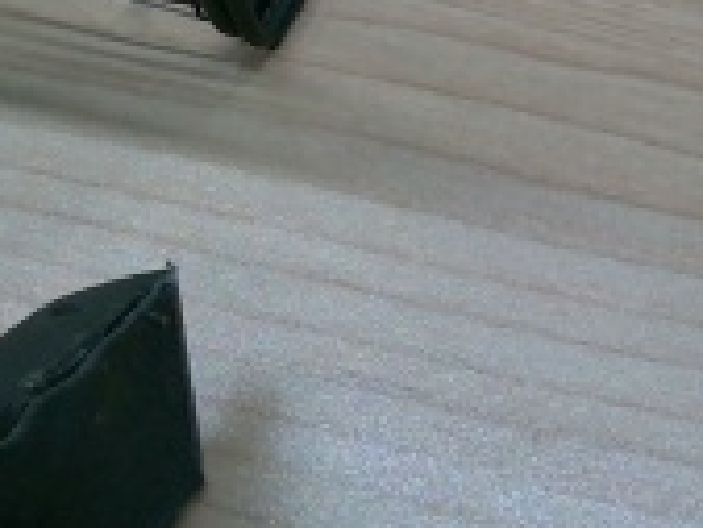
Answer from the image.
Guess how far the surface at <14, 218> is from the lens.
121 millimeters
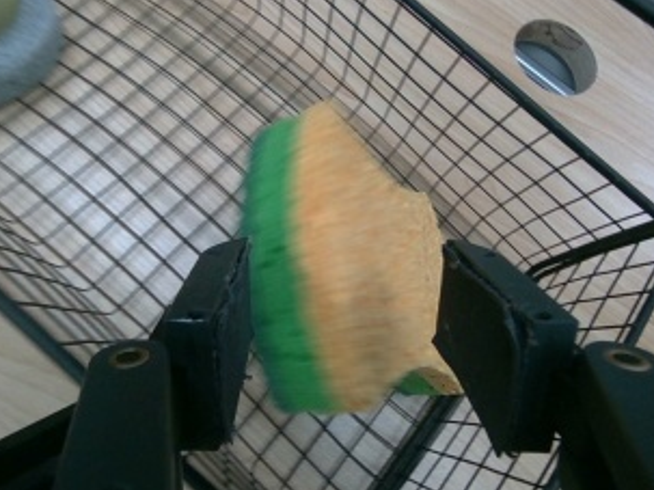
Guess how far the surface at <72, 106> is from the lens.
196 millimeters
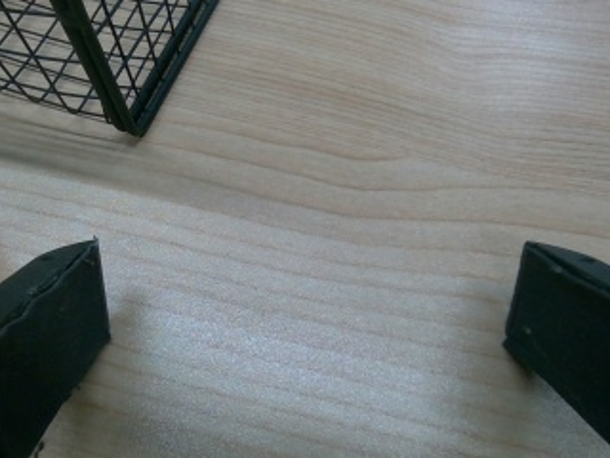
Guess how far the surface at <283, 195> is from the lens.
112 millimeters
